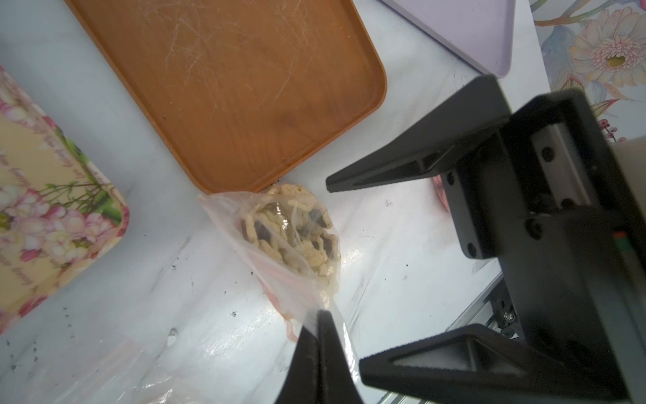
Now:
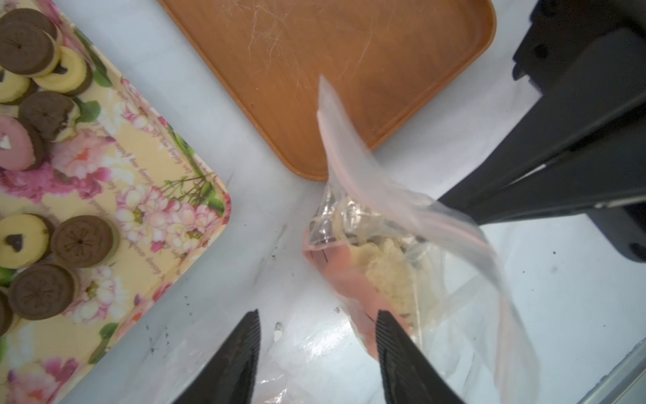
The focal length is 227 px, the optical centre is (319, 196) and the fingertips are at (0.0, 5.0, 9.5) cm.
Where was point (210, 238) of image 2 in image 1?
[101, 249]
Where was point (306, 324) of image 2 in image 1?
[202, 328]
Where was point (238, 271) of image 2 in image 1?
[131, 281]
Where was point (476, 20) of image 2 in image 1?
[375, 81]
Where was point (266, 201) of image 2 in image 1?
[171, 214]
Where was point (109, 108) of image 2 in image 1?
out of view
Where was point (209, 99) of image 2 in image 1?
[112, 104]
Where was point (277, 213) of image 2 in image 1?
[182, 225]
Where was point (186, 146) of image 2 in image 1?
[79, 153]
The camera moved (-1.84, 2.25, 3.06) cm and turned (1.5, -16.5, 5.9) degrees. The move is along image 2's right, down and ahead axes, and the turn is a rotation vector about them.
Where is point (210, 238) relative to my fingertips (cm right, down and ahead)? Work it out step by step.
Match in image 1: (101, 249)
Lens distortion: small
With the camera's turn undone = (101, 249) rotated by (-1.5, 16.5, -5.9) degrees = (206, 260)
Shift in y = 260 − 238 = 22 px
Pixels from centre = 260 − 196 = 64 px
Depth = (focal length × move down − pixels from centre × move ahead) / shift = (227 × 2.25 − 64 × 3.06) / 22 = (510.75 − 195.84) / 22 = 314.91 / 22 = 14.3 cm
Right of the camera = (x − centre x) × depth / focal length = (210 − 319) × 14.3 / 227 = -6.9 cm
Down from the camera = (y − centre y) × depth / focal length = (238 − 196) × 14.3 / 227 = 2.6 cm
Offset = (right, down, depth) − fingertips = (-6.9, 2.6, 14.3) − (0.0, 5.0, 9.5) = (-6.9, -2.4, 4.8) cm
Would closing now pinch that exact spot? no
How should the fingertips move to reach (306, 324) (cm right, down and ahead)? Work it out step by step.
Match in image 1: (202, 328)
Lens distortion: small, but non-square pixels can throw off triangulation
Depth by eye ≈ 16.1 cm
Right of the camera ≈ -0.9 cm
Down from the camera ≈ 8.5 cm
Offset = (right, down, depth) − fingertips = (-0.9, 8.5, 16.1) − (0.0, 5.0, 9.5) = (-0.9, 3.5, 6.6) cm
Would closing now pinch that exact spot? no
